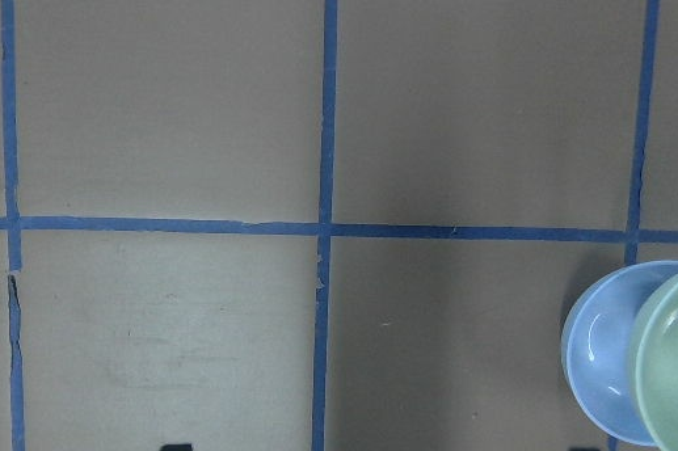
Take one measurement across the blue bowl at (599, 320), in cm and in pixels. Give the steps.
True size ≈ 12.0 cm
Opposite edges: (600, 427), (634, 265)
Apparent size = √((634 − 600)² + (427 − 265)²) = 166 px
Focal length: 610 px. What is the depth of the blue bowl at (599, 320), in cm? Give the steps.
Depth = focal length × true size / apparent size = 610 × 12.0 / 166 = 44.1 cm
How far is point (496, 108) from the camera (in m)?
0.464
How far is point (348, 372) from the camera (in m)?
0.489
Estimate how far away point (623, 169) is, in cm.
47.0
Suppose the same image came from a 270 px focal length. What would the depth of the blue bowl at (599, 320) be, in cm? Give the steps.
Depth = focal length × true size / apparent size = 270 × 12.0 / 166 = 19.5 cm
